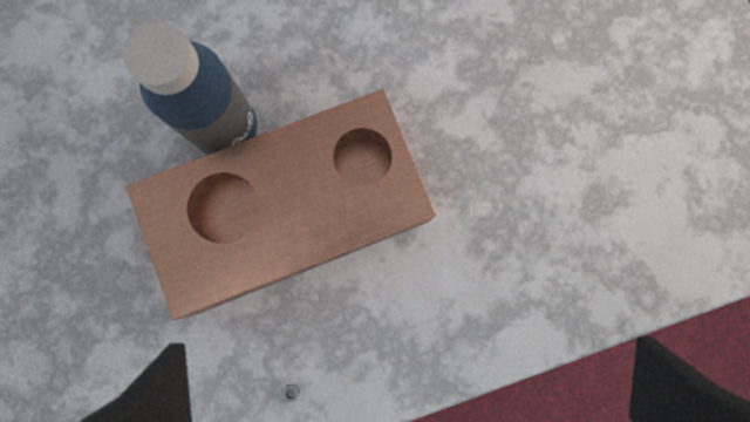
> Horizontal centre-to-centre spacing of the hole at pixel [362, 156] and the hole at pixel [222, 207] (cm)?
8.7
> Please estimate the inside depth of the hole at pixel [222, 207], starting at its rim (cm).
2.2
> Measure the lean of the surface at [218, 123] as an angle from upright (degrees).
0
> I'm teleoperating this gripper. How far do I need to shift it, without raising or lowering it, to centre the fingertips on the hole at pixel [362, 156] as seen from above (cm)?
9.7
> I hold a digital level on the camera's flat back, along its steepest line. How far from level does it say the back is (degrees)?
7
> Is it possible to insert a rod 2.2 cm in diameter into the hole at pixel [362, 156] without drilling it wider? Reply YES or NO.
YES
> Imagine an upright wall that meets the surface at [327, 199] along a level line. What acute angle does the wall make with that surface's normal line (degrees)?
0
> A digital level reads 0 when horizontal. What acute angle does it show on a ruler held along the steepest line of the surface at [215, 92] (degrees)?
68
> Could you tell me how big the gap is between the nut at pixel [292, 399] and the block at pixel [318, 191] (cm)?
6.2
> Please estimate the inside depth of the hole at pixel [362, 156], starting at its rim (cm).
2.8
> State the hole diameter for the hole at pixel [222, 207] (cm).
4.2
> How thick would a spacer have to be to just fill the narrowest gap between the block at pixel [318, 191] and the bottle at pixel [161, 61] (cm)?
0.5
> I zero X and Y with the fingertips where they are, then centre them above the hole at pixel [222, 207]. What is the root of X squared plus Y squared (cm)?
11.4
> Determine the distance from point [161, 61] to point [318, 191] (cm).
11.2
